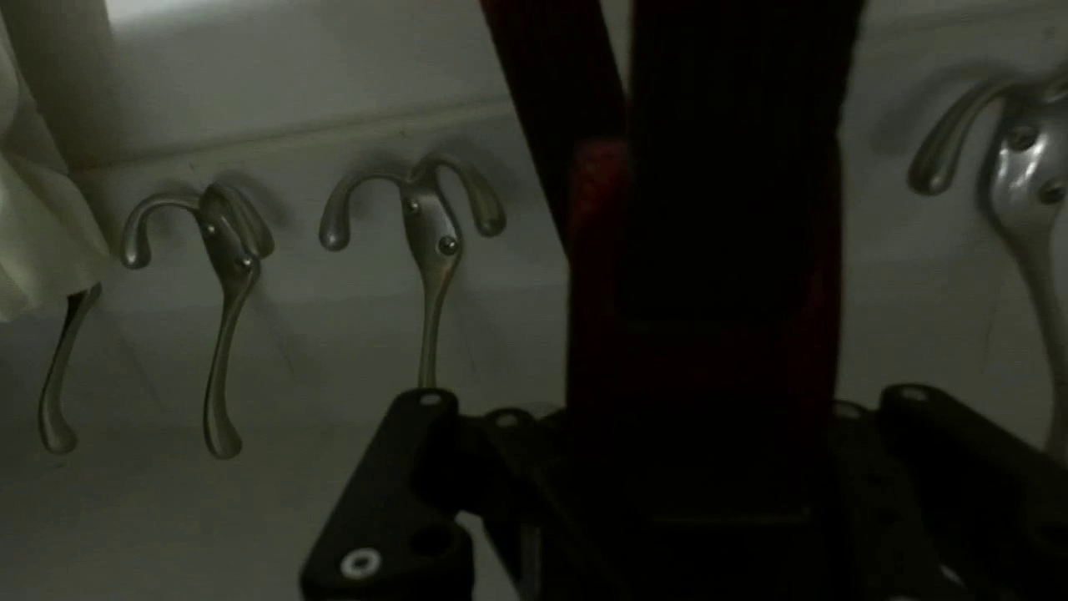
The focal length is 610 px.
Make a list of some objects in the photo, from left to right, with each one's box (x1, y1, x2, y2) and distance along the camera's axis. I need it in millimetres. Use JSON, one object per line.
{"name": "white curtain", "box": [0, 18, 108, 321], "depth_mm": 240}
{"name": "silver metal coat hook", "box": [121, 183, 275, 459], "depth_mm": 251}
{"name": "silver metal coat hook", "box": [319, 153, 506, 387], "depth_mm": 229}
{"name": "silver metal coat hook", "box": [909, 73, 1068, 465], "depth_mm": 174}

